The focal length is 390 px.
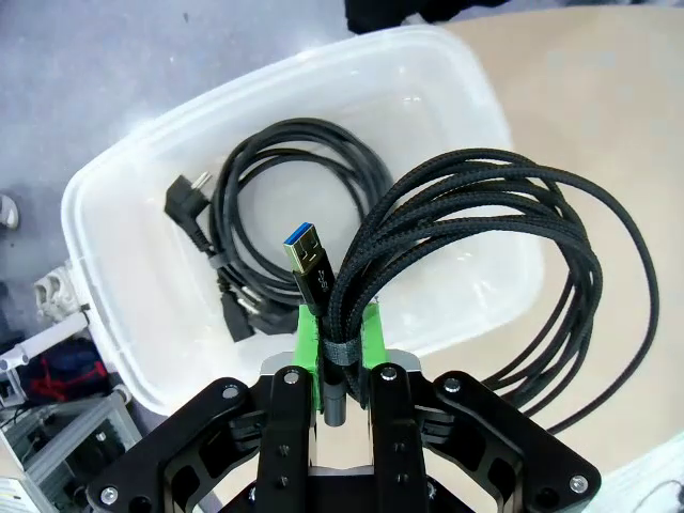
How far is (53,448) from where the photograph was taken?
0.901m

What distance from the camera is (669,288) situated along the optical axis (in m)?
0.349

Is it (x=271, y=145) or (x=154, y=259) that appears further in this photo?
(x=154, y=259)

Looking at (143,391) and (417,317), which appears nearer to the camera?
(143,391)

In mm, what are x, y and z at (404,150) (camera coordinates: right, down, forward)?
(56, -100, 331)

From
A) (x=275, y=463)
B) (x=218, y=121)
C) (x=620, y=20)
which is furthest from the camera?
(x=620, y=20)

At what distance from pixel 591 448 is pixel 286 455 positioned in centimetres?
50.6

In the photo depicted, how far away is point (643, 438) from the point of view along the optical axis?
390mm

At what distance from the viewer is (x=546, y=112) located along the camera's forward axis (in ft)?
1.069

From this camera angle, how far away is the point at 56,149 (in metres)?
1.266

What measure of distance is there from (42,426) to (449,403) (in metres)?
1.924

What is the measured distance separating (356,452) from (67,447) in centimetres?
114.3

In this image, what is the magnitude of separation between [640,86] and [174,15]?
4.784 feet

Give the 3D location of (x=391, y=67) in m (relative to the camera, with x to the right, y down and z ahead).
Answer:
(0.037, -0.145, 0.262)

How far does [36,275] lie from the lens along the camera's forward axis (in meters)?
1.369

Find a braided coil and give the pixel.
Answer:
[501,267]

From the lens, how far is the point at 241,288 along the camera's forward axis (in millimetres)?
339

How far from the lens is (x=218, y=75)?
1184mm
